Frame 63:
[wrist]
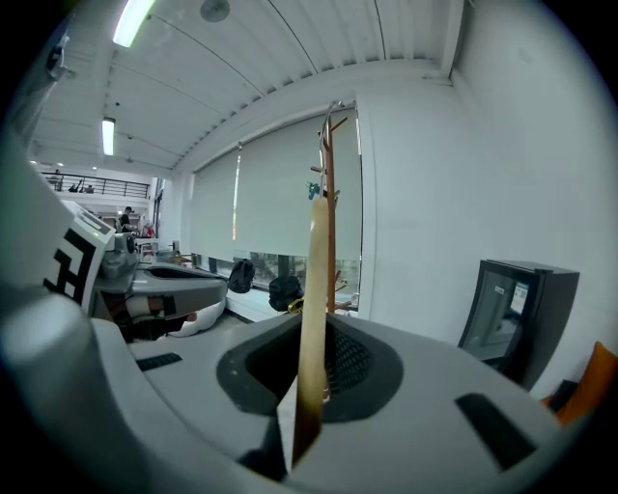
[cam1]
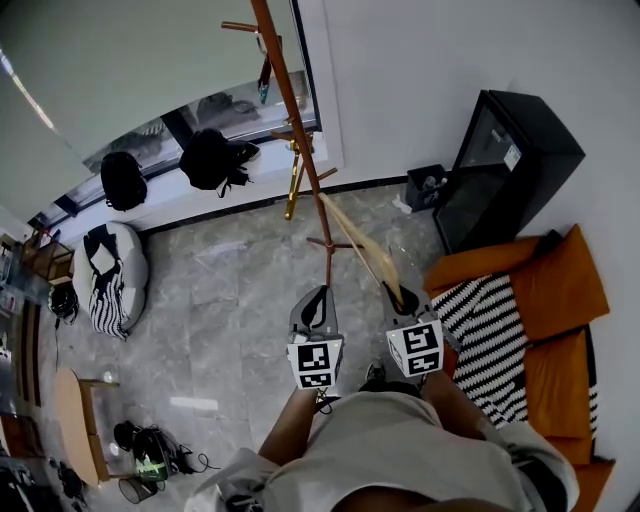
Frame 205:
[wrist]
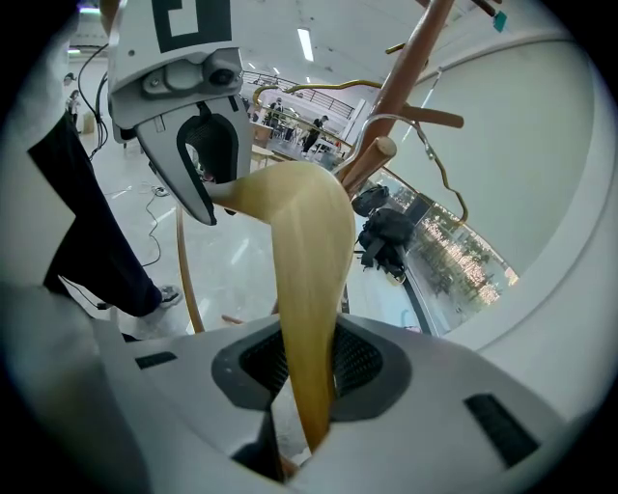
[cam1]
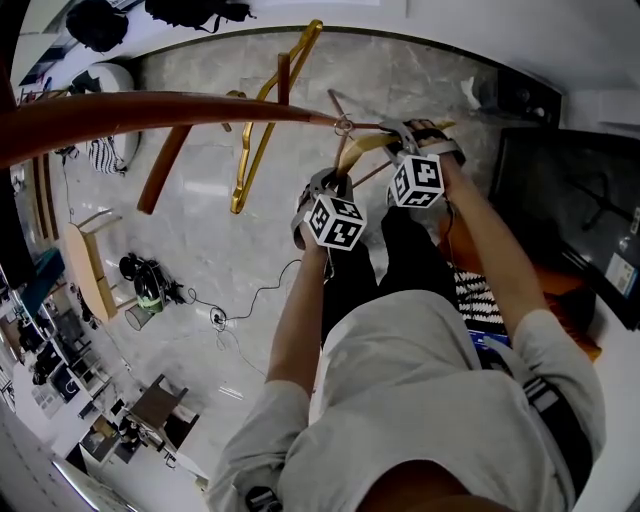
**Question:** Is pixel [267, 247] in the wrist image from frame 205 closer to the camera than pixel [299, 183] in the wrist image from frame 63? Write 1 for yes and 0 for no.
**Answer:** 1

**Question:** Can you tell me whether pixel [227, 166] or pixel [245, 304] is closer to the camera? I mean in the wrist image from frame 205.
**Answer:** Pixel [227, 166]

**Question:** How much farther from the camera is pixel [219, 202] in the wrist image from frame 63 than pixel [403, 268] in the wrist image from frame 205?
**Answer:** 1.23 m

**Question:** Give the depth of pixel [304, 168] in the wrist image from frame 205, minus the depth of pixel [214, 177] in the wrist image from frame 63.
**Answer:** -2.07 m

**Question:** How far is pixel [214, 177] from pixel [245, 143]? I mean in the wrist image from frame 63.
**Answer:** 0.88 m

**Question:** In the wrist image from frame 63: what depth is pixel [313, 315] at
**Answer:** 0.09 m

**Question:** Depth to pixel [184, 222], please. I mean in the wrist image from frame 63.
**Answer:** 2.56 m

